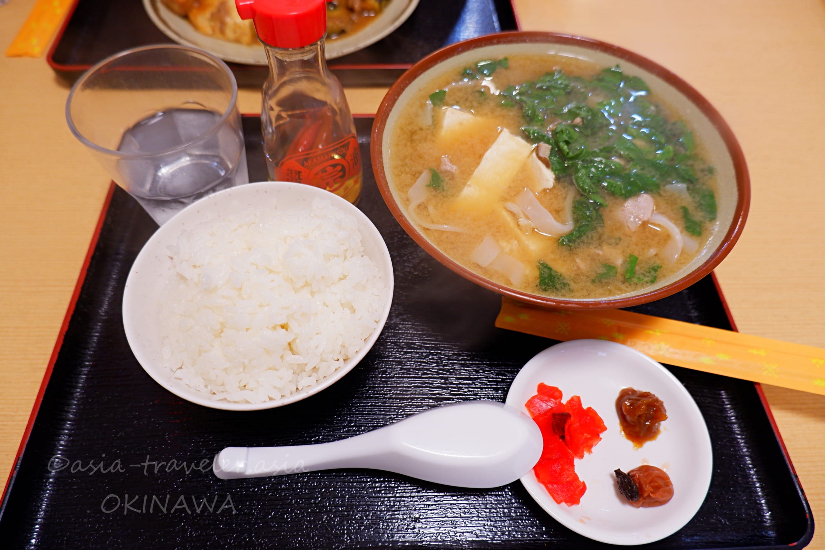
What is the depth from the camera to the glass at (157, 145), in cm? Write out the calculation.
Edges: (126, 50), (199, 198)
True size parallel to the image plane ≈ 10.1 cm
Size in pixels = √((199 - 126)² + (198 - 50)²) = 165 px
Focal length ≈ 530 px
Distance = focal length · true size / size in pixels = 530 · 10.1 / 165 = 32.4 cm
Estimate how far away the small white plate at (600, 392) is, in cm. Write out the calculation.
Edges: (520, 478), (710, 477)
True size parallel to the image plane ≈ 10.3 cm
Size in pixels = √((710 - 520)² + (478 - 477)²) = 190 px
Distance = focal length · true size / size in pixels = 530 · 10.3 / 190 = 28.7 cm
